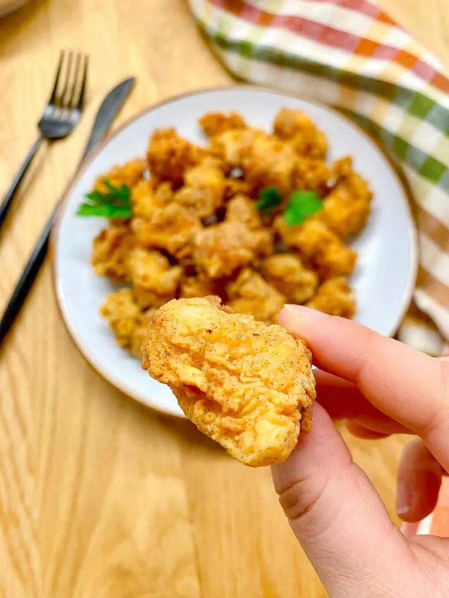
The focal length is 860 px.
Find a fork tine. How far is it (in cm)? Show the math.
Position in the image: (66, 81)
Endpoints: (62, 107), (71, 51)
Size in pixels = sqrt((71 - 62)**2 + (107 - 51)**2) = 57 px
Real size ~ 3.8 cm
Distance from the camera = focal length * real size / size in pixels = 860 * 3.8 / 57 = 57.3 cm
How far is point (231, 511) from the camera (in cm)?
50.2
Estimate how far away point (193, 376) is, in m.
0.348
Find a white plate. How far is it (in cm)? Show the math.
Position in the image: (259, 110)
Endpoints: (55, 268), (403, 191)
Size in pixels = sqrt((403 - 55)**2 + (268 - 191)**2) = 356 px
Real size ~ 21.9 cm
Distance from the camera = focal length * real size / size in pixels = 860 * 21.9 / 356 = 52.9 cm
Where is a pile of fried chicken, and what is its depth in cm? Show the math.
Position in the image: (228, 225)
Endpoints: (92, 258), (370, 192)
Size in pixels = sqrt((370 - 92)**2 + (258 - 192)**2) = 286 px
Real size ~ 17.4 cm
Distance from the camera = focal length * real size / size in pixels = 860 * 17.4 / 286 = 52.3 cm
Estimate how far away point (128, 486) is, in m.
0.510
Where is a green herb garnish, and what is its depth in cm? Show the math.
Position in the image: (107, 202)
Endpoints: (78, 208), (130, 199)
Size in pixels = sqrt((130 - 78)**2 + (208 - 199)**2) = 53 px
Real size ~ 3.2 cm
Distance from the camera = focal length * real size / size in pixels = 860 * 3.2 / 53 = 51.9 cm
